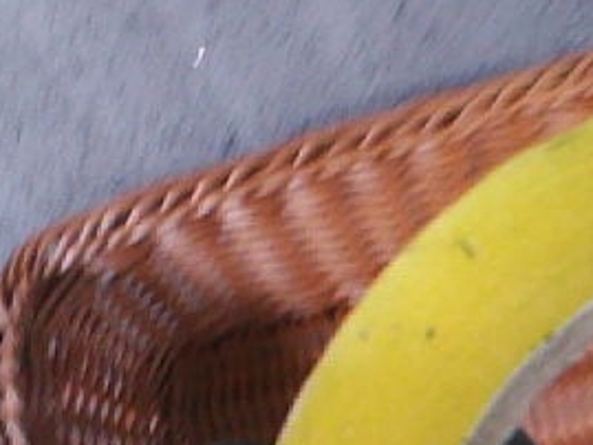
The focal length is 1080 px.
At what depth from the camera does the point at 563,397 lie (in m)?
0.340

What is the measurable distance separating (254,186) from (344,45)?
4.60 inches

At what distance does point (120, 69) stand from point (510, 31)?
0.533 ft

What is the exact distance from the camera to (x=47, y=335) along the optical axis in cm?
35.0

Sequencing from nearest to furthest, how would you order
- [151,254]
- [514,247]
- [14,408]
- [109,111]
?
1. [514,247]
2. [14,408]
3. [151,254]
4. [109,111]

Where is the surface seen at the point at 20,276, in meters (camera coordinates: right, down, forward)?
(-0.086, 0.017, 0.349)

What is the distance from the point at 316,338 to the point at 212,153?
3.78 inches

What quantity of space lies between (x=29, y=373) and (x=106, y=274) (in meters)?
0.039

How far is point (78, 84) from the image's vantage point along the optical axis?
462 millimetres

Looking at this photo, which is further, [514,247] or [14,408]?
[14,408]

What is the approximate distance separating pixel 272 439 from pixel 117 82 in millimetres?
175

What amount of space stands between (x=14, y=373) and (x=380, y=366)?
26.4 cm

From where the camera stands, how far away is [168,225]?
0.346 m

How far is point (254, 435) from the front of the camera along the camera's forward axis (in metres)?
0.362

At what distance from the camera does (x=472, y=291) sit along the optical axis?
3.51 inches

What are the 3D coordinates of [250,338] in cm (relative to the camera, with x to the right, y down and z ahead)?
(-1.6, 4.0, 38.0)

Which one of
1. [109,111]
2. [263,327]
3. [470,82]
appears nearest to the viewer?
[263,327]

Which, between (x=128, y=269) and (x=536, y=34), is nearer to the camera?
(x=128, y=269)

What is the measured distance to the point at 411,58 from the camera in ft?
1.392

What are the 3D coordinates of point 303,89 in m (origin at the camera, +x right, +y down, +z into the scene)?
(0.003, -0.053, 0.431)

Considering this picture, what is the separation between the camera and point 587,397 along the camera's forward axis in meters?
0.337

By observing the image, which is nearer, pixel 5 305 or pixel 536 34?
pixel 5 305

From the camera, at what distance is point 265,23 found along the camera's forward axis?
451mm
